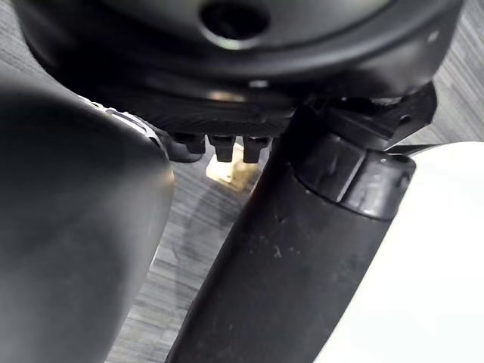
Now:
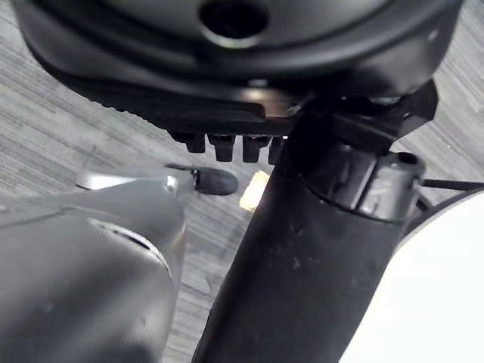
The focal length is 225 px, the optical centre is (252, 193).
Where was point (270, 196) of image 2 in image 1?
on the gripper
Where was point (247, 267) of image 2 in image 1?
on the gripper
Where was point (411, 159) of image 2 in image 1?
on the gripper
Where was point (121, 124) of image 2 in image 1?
hidden
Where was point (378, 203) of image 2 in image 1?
moved
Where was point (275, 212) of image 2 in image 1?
on the gripper
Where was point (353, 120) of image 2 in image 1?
on the gripper
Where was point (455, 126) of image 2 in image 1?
hidden
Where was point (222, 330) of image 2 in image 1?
on the gripper
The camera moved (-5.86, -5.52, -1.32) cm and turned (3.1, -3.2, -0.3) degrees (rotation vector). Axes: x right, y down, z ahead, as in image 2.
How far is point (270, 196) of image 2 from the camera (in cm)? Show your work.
In image 1: it moves with the camera, so can't triangulate
Depth ≈ 6.7 cm
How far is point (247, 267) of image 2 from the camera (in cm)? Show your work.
In image 1: it moves with the camera, so can't triangulate
Depth ≈ 6.5 cm
